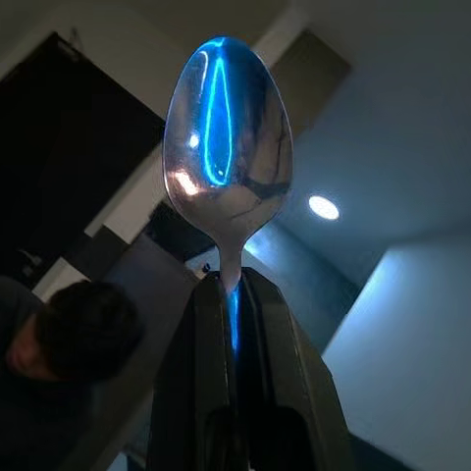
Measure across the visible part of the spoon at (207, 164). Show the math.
True size ≈ 4.1 cm
Edge pixels: (162, 164), (292, 164)
Apparent size = 292 - 162 = 130 px
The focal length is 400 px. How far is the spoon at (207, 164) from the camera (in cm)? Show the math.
Depth = focal length · true size / apparent size = 400 · 4.1 / 130 = 12.6 cm
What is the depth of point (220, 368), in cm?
7.0
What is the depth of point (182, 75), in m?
0.130
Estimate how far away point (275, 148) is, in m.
0.124
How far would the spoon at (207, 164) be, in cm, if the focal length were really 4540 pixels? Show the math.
Depth = focal length · true size / apparent size = 4540 · 4.1 / 130 = 143.2 cm
